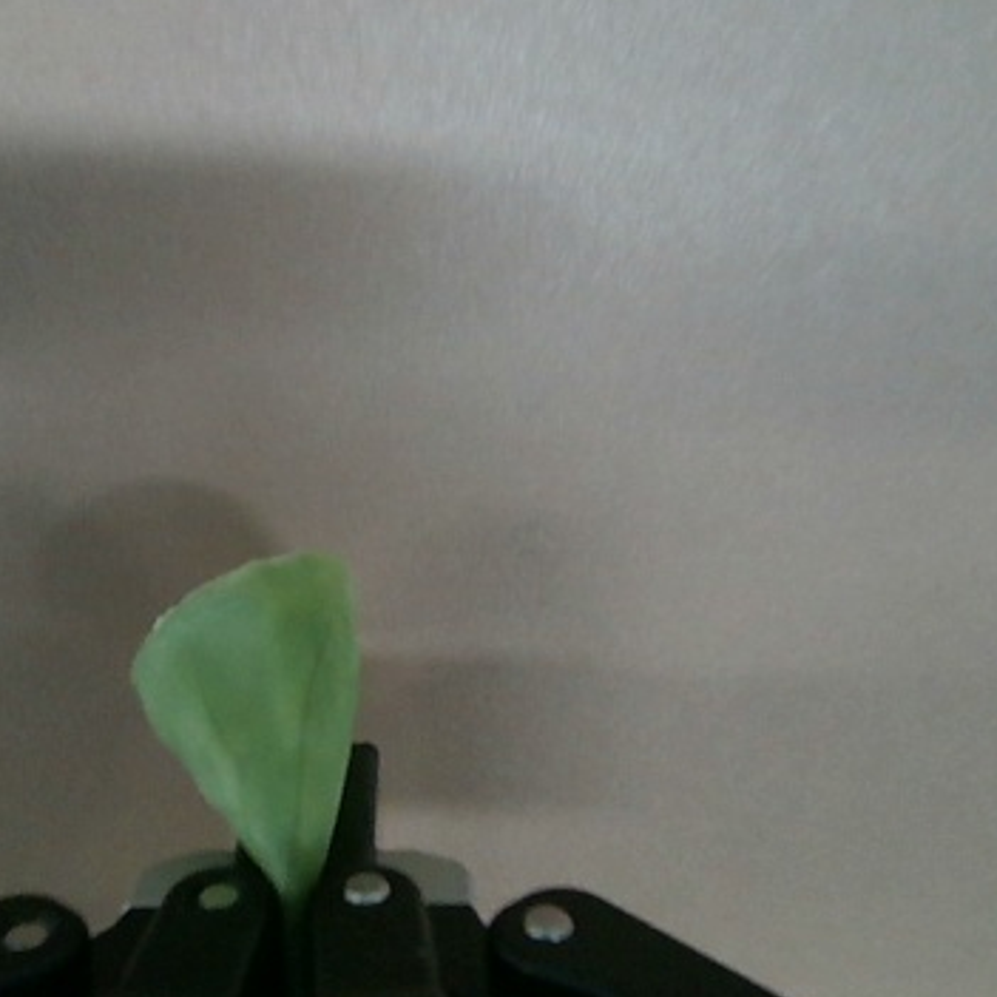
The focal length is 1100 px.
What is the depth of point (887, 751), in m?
0.183
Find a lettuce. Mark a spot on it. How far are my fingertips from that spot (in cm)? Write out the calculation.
Where the fingertips would meet: at (321, 799), depth: about 16.4 cm
Lettuce: at (251, 714), depth: about 13.1 cm
Ahead = object depth - fingertip depth = 13.1 - 16.4 = -3.3 cm
Right of the fingertips: about -0.6 cm
Down from the fingertips: about -2.2 cm
Distance = sqrt(ahead^2 + right^2 + down^2) = sqrt((-3.3)^2 + (-0.6)^2 + (-2.2)^2) = 4.0 cm
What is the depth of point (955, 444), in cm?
17.3
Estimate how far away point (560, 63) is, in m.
0.159
